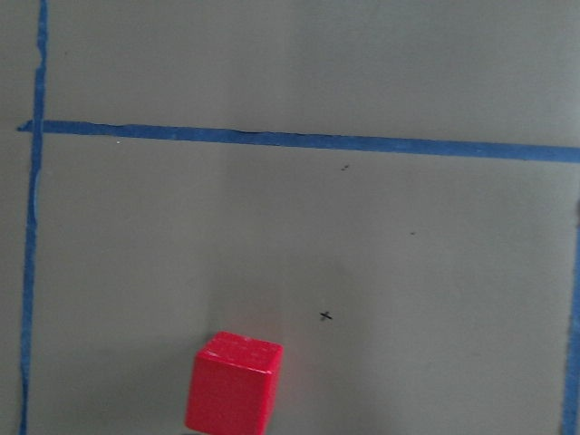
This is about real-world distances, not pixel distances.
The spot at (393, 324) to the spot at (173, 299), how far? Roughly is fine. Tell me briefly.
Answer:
Around 16 cm.
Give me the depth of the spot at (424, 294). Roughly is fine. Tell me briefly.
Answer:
It's 29 cm away.
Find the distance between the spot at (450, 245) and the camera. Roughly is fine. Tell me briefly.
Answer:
29 cm.
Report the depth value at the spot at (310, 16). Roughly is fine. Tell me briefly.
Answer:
Somewhere near 30 cm.
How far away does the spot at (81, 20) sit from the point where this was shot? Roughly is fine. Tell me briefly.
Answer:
Depth: 33 cm.
